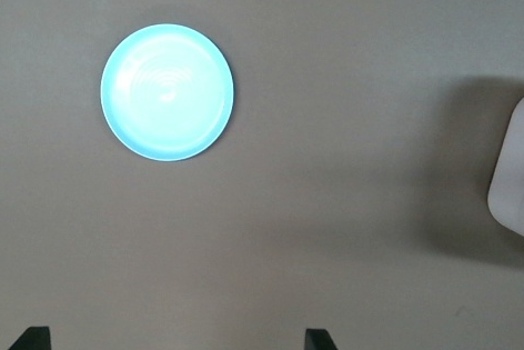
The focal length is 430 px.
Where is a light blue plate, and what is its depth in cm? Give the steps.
Pixel: (168, 80)
Edge pixels: (167, 25), (167, 160)
Apparent size = 160 - 25 = 135 px
True size: about 18.4 cm
Distance from the camera = focal length * true size / apparent size = 430 * 18.4 / 135 = 58.6 cm
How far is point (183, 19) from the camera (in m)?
0.590
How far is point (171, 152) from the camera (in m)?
0.615
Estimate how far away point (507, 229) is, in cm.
61.3
